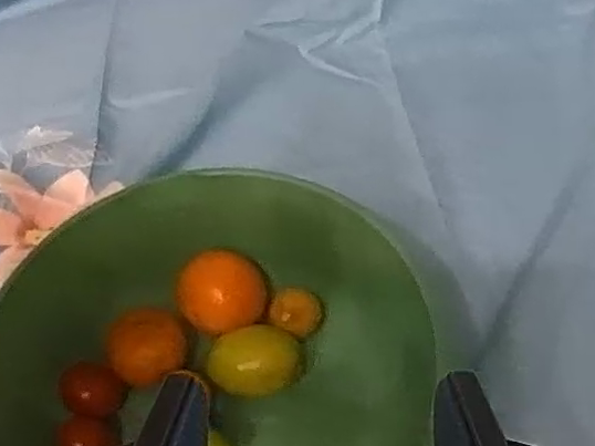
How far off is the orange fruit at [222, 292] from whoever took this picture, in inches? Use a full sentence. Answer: The orange fruit at [222, 292] lies at roughly 13.1 in from the camera.
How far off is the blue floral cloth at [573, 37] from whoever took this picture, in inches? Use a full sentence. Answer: The blue floral cloth at [573, 37] lies at roughly 20.3 in from the camera.
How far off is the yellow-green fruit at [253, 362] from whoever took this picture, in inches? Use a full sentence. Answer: The yellow-green fruit at [253, 362] lies at roughly 12.4 in from the camera.
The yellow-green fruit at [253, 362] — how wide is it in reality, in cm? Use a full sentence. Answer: To fit around the yellow-green fruit at [253, 362], the fingers should spread 4.6 cm.
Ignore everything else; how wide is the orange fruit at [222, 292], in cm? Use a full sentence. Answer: The orange fruit at [222, 292] measures 4.6 cm across.
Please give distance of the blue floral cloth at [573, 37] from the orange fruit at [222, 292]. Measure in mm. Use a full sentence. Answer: In the real scene, the blue floral cloth at [573, 37] and the orange fruit at [222, 292] are separated by 360 mm, point to point.
